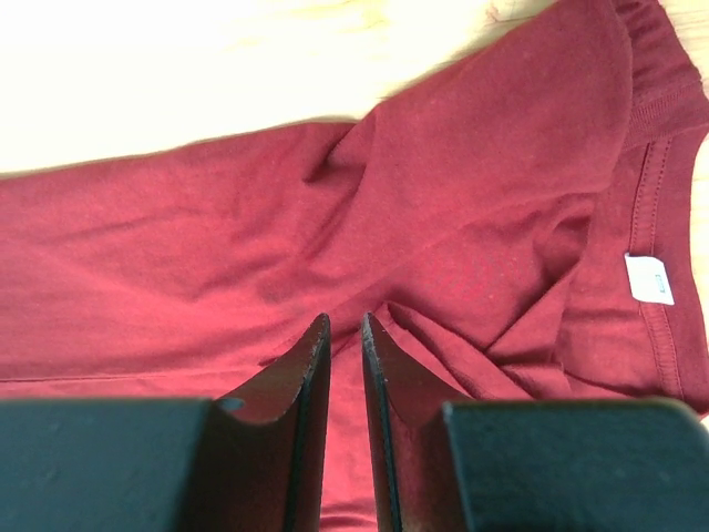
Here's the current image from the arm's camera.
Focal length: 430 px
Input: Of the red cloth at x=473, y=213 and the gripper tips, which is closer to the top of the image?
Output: The red cloth at x=473, y=213 is closer to the top edge than the gripper tips.
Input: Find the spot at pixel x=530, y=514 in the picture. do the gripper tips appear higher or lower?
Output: In the picture, the gripper tips appear higher than the spot at pixel x=530, y=514.
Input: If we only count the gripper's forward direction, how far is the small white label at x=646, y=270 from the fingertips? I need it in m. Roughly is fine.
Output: Around 0.06 m to go.
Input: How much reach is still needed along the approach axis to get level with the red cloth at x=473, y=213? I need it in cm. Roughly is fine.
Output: Around 7 cm to go.
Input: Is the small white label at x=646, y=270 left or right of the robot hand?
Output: The small white label at x=646, y=270? right.
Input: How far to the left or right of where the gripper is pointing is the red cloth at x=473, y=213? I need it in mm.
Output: Just about 62 mm to the right.
